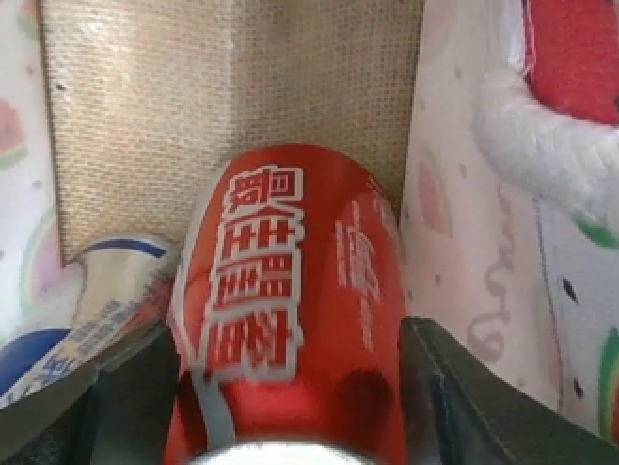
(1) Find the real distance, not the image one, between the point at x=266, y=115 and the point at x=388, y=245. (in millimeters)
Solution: 67 mm
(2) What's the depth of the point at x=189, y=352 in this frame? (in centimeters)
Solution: 14.5 cm
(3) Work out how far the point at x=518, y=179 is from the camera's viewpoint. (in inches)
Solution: 3.5 in
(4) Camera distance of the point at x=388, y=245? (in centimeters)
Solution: 19.1 cm
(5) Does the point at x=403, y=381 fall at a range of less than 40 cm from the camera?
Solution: Yes
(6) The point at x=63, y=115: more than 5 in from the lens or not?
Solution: Yes
